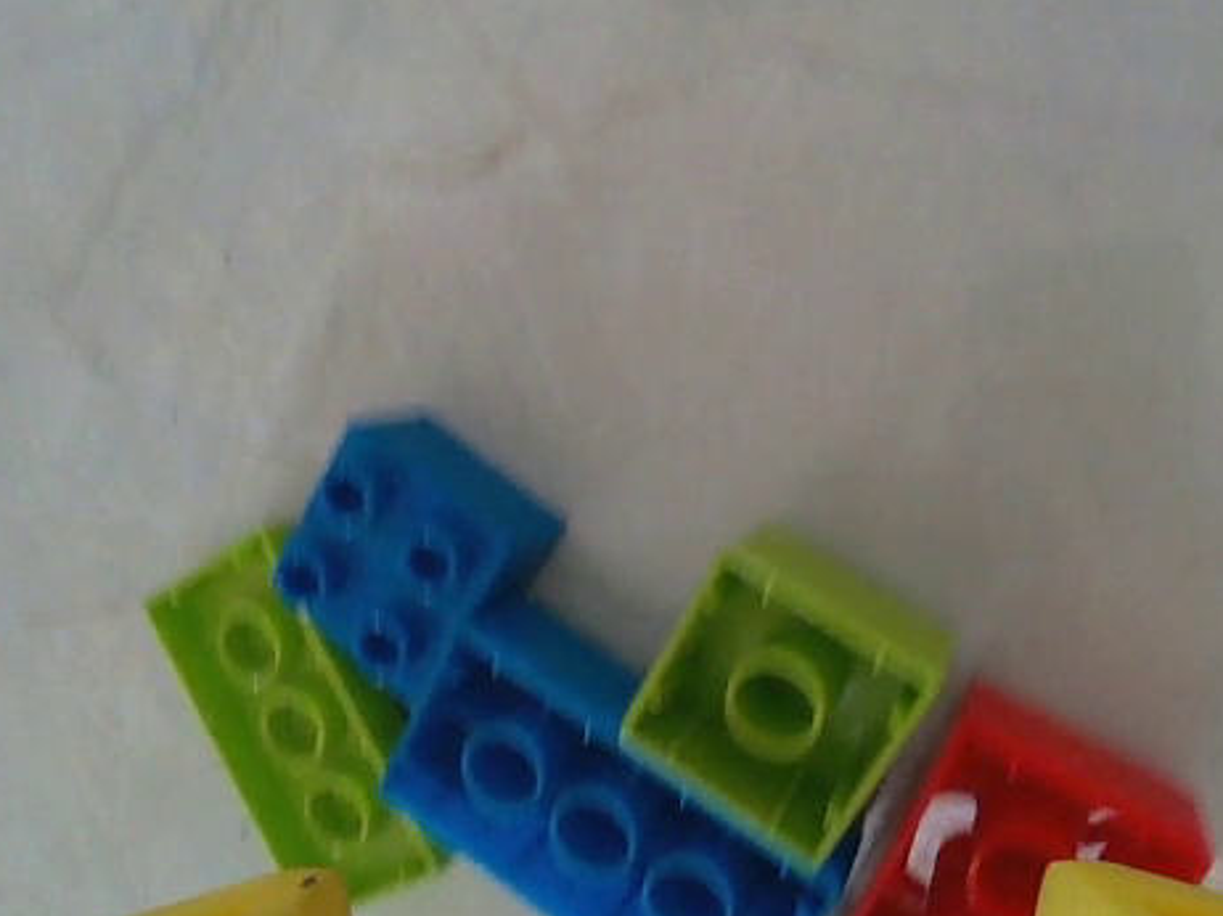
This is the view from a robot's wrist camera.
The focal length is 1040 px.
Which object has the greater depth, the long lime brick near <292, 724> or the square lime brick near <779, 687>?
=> the long lime brick
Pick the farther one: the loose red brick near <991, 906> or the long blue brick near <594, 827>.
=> the long blue brick
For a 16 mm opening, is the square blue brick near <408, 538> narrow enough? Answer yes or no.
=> no
